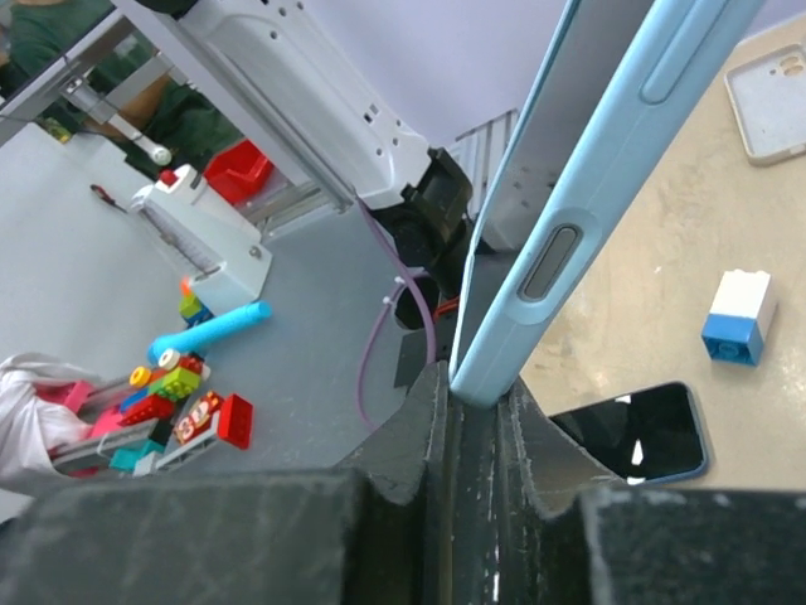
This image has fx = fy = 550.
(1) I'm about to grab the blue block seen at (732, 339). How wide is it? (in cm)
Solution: 4.1
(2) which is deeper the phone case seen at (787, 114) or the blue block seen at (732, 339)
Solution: phone case
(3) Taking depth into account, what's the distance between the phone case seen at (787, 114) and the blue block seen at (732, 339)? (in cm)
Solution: 26.4
